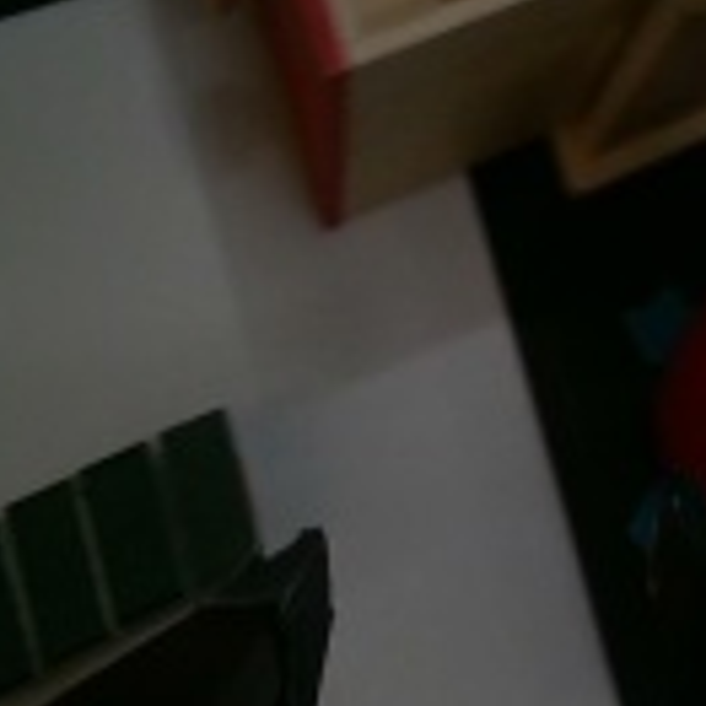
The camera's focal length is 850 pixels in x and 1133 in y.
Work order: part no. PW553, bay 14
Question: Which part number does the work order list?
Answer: The work order lists part number PW553.

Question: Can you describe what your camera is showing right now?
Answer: It's a dim, blurry view of a pale surface with a wooden box that has a red side at the top, a dark green panel split by lighter lines at the lower left, a black shape at the bottom edge, and red and blue items on a dark area at the right.

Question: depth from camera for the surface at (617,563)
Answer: about 29.0 cm

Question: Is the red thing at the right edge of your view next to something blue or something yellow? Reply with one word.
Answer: Blue

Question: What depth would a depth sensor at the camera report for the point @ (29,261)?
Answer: about 29.2 cm

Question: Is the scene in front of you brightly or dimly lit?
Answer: The scene is dimly lit.

